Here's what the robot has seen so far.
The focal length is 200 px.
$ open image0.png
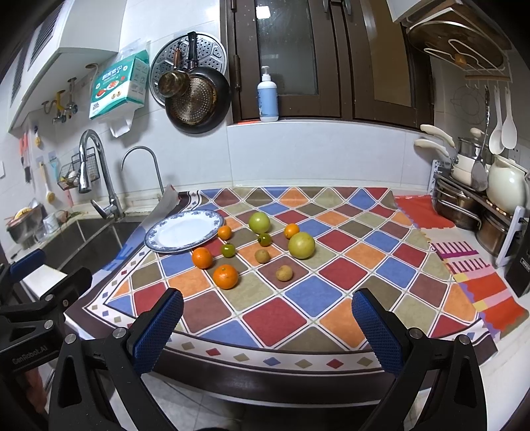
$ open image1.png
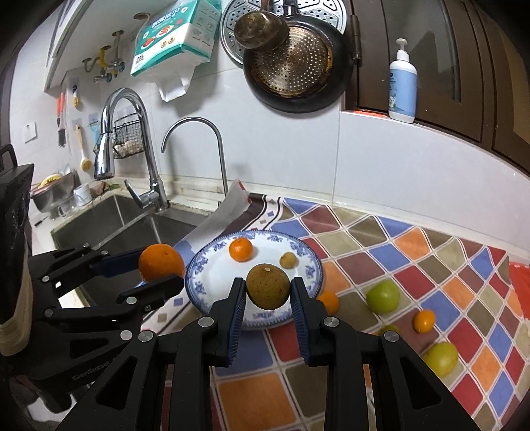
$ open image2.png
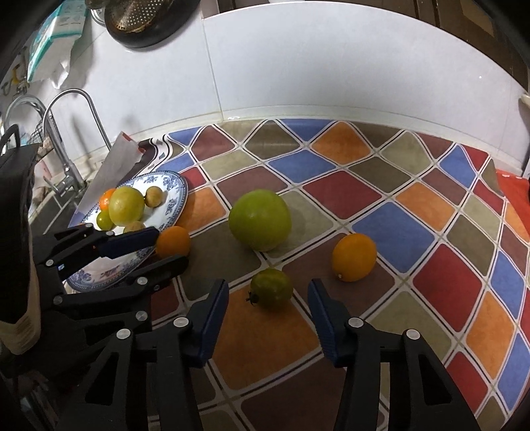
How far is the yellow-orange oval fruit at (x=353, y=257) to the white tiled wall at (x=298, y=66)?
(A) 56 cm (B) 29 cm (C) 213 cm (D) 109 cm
B
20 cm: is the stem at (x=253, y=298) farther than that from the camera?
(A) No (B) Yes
A
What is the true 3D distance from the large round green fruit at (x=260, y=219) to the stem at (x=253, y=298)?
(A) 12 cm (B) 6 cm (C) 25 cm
B
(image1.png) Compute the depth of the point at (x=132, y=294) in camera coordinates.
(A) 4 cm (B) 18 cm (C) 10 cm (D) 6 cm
C
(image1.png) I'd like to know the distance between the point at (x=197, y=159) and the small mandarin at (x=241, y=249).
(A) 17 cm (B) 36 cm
B
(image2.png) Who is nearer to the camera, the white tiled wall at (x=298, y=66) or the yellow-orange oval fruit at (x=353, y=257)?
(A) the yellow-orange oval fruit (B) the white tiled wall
A
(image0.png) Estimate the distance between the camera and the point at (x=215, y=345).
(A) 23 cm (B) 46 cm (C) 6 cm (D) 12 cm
A
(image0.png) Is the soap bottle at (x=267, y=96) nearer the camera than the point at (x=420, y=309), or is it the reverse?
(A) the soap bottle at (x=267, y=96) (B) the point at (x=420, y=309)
B
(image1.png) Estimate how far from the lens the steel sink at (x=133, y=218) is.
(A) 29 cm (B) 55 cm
B
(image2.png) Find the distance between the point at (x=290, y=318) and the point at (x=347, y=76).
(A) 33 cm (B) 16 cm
A
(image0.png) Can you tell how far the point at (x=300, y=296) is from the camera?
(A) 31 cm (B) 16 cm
A
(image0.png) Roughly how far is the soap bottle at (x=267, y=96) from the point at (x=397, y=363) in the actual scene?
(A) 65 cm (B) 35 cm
A
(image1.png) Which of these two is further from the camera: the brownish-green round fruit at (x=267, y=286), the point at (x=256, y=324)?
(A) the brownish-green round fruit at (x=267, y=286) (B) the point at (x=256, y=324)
B
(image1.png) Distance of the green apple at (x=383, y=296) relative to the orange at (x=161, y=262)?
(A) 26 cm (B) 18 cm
A
